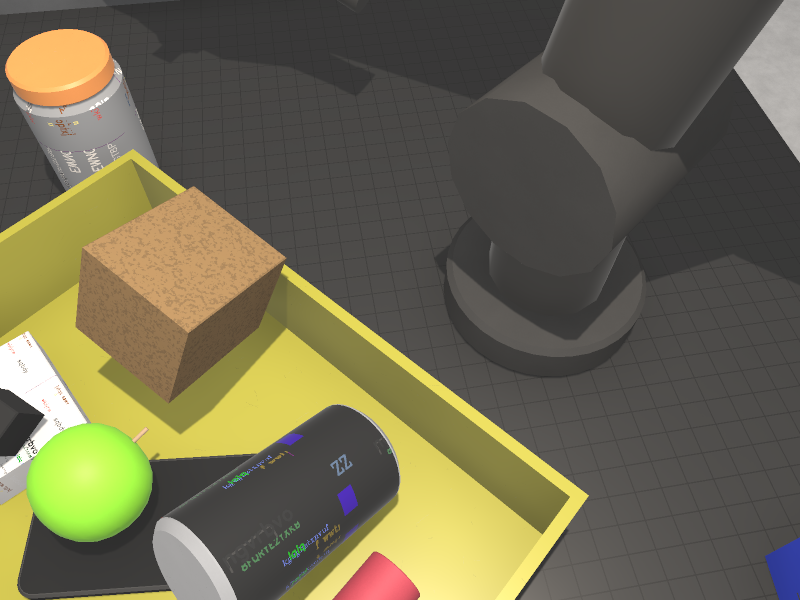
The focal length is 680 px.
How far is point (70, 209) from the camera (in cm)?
46.3
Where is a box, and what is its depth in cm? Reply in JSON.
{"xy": [175, 290], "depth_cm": 35.2}
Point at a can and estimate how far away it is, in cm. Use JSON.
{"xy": [279, 510], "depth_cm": 32.7}
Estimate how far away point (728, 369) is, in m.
0.477
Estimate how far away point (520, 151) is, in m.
0.340
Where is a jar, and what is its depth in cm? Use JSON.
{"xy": [76, 103], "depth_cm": 45.2}
